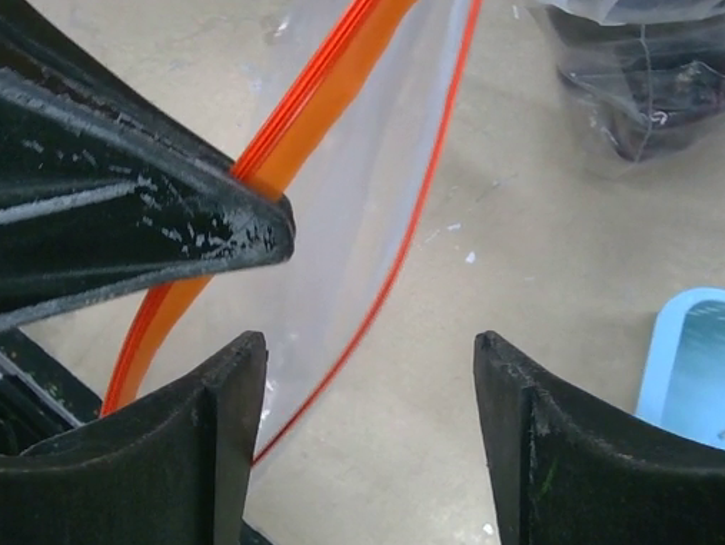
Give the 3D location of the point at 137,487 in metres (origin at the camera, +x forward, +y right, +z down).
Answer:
(0.068, -0.028, 0.026)

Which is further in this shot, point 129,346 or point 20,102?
point 129,346

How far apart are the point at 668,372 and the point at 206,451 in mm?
210

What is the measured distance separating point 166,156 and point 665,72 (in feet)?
0.786

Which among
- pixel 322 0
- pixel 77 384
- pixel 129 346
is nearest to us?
pixel 129 346

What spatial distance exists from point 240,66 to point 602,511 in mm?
400

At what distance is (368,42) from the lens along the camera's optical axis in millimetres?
116

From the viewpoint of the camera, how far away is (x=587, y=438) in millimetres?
77

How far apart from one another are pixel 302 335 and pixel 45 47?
11.01 inches

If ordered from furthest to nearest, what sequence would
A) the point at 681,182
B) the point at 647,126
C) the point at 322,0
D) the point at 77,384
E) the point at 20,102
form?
the point at 77,384 → the point at 322,0 → the point at 681,182 → the point at 647,126 → the point at 20,102

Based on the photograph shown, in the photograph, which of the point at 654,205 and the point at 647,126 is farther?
the point at 654,205

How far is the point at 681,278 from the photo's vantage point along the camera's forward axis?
312mm

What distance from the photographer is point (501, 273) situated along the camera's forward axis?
34.1cm

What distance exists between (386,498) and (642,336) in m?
0.183

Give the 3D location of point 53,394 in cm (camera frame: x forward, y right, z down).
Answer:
(43.4, -23.9, 9.4)

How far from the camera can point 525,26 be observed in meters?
0.349

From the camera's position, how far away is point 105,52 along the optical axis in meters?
0.442

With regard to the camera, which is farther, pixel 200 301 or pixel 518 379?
pixel 200 301

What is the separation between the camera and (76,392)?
42.7 centimetres

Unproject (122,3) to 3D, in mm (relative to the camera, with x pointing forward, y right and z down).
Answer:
(441, -187, -209)

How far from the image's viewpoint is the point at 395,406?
1.160ft

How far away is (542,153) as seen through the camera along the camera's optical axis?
0.340 m

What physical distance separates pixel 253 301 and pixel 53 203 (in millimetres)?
277
